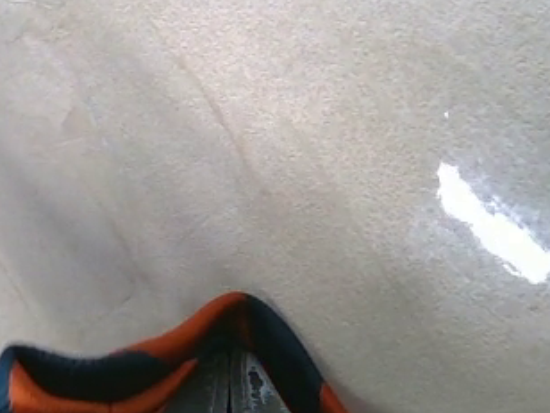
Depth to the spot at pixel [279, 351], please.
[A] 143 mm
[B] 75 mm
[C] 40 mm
A
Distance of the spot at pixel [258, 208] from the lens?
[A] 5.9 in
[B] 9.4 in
A
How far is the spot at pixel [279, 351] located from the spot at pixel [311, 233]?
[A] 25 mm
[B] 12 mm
A
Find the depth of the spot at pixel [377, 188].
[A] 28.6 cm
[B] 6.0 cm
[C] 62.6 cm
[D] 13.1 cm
D
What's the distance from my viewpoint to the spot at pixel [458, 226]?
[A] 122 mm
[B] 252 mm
A
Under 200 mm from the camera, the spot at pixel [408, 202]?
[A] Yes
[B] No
A
